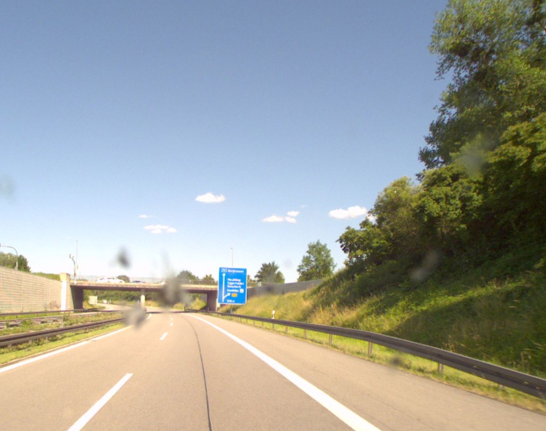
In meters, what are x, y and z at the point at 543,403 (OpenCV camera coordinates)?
(3.81, 2.71, 6.97)

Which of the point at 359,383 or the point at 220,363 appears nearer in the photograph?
the point at 359,383

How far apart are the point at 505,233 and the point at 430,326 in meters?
9.74

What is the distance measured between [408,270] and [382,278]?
1.51 m

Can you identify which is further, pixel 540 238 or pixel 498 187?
pixel 498 187

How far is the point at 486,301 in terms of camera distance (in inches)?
668

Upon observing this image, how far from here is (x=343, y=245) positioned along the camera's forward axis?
39.8 meters

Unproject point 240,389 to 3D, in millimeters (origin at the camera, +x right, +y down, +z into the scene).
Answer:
(-603, 3108, 7937)

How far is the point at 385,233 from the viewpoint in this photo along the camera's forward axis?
3568 centimetres

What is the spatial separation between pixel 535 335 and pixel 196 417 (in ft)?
36.0

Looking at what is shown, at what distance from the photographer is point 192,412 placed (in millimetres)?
6148

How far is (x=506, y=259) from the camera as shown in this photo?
20.4 metres

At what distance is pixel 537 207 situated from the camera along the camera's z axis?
73.3ft

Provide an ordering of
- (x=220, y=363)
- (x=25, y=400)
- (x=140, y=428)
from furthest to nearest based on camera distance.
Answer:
(x=220, y=363), (x=25, y=400), (x=140, y=428)

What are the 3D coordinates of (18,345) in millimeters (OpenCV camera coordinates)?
(-9307, 4541, 14816)

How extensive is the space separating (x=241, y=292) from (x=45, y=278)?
32.7m

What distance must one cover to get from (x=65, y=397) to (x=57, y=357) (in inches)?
290

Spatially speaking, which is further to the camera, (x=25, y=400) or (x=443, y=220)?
(x=443, y=220)

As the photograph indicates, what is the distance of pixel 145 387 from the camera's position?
8.08 meters

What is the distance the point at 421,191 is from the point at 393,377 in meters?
21.0

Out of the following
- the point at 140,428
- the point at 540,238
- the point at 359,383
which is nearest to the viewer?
the point at 140,428

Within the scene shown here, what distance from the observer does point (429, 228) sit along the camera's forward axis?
25.6 meters

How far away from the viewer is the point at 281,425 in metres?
5.55
